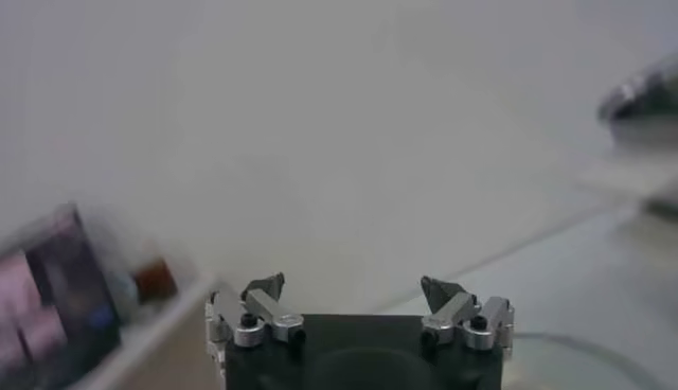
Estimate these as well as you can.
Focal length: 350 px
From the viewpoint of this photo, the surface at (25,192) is 0.663 m away.
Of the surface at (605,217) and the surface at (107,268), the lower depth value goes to the surface at (605,217).
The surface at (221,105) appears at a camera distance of 0.604 m.
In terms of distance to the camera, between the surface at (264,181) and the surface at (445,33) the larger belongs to the surface at (264,181).
